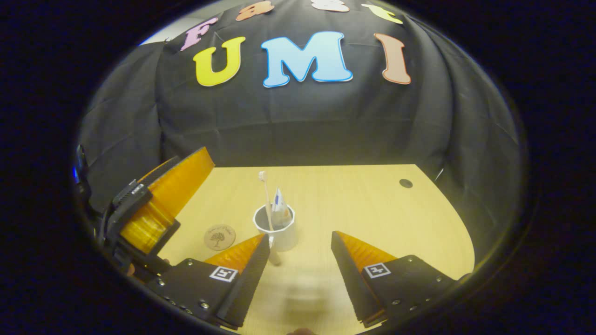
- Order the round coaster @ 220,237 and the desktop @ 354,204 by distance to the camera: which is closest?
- Of the two, the round coaster @ 220,237 and the desktop @ 354,204, the one nearest the camera is the round coaster.
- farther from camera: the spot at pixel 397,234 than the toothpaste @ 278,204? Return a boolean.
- true
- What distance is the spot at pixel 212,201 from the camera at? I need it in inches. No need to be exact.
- From the lens, the spot at pixel 212,201 is about 16 in away.
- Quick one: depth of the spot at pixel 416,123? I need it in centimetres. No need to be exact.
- The spot at pixel 416,123 lies at roughly 46 cm from the camera.
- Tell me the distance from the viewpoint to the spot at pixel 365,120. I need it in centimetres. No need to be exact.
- The spot at pixel 365,120 has a depth from the camera of 51 cm.
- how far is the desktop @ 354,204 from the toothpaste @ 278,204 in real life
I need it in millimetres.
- Going straight from the toothpaste @ 278,204 to the desktop @ 354,204 covers 239 mm.
